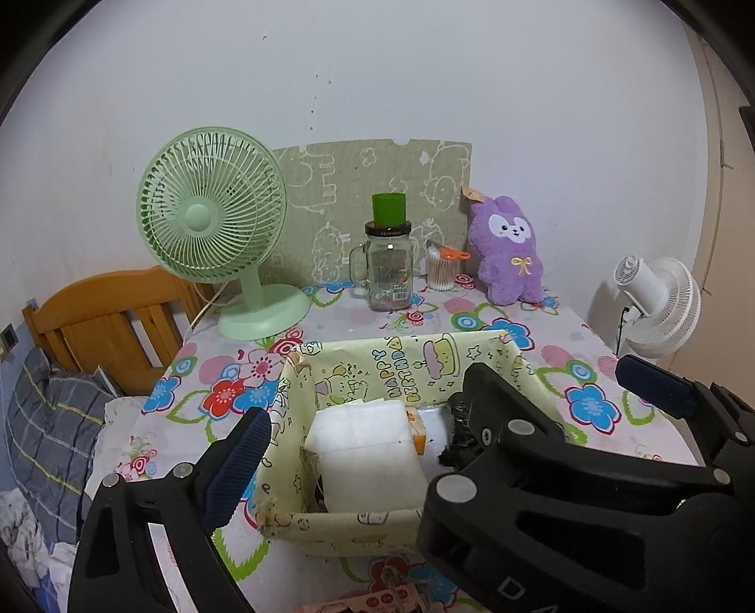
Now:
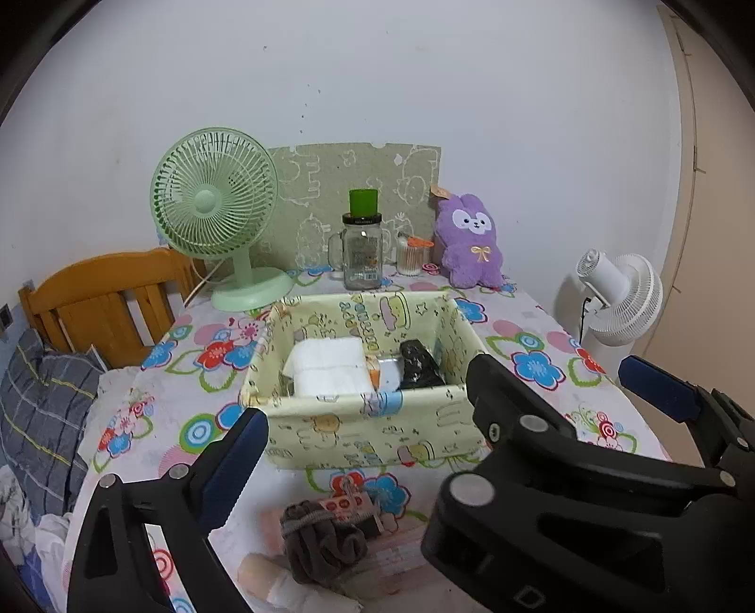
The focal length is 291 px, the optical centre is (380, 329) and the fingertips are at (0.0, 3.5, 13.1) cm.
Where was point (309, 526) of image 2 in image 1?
out of view
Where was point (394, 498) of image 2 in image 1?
[443, 586]
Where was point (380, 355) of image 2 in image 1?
[421, 405]
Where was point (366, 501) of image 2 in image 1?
[412, 592]
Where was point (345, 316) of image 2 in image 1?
[379, 365]
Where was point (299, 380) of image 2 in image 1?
[327, 463]
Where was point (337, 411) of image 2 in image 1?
[384, 531]
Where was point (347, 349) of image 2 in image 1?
[387, 419]
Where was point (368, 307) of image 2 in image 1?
[409, 353]
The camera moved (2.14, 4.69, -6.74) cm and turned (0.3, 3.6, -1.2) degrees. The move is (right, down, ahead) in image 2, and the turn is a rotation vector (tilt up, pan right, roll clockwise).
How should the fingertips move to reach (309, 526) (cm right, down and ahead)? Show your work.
In image 1: out of view, so can't triangulate
Depth by eye ≈ 15.3 cm
Right of the camera ≈ -4.6 cm
Down from the camera ≈ 12.8 cm
From the fingertips = (right, down, depth) − fingertips = (-4.6, 12.8, 15.3) − (0.0, 3.5, 13.1) = (-4.6, 9.3, 2.2) cm
If I closed now, would that point be between the fingertips? no
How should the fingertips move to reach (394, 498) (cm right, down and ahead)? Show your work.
In image 1: (443, 586)
Lens distortion: too large to triangulate
Depth by eye ≈ 21.6 cm
Right of the camera ≈ 1.1 cm
Down from the camera ≈ 14.3 cm
From the fingertips = (right, down, depth) − fingertips = (1.1, 14.3, 21.6) − (0.0, 3.5, 13.1) = (1.1, 10.8, 8.5) cm
If I closed now, would that point be between the fingertips? no
